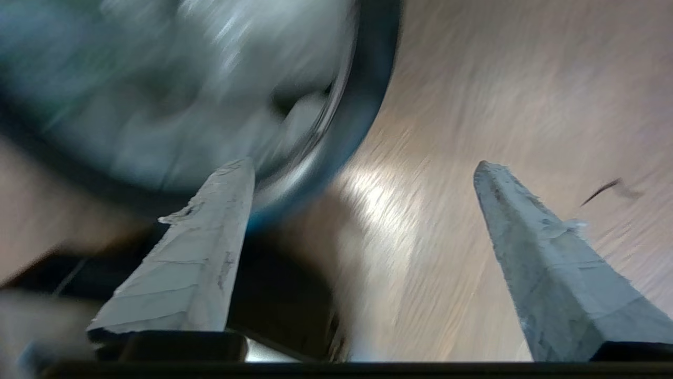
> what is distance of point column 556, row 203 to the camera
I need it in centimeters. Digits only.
50.1
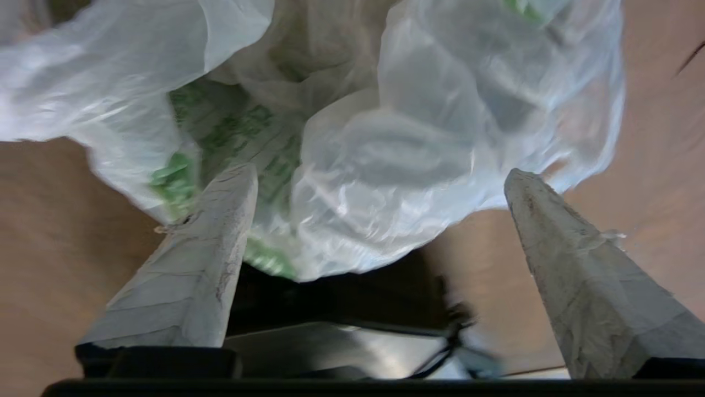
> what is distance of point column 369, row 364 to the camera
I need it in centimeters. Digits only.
40.1
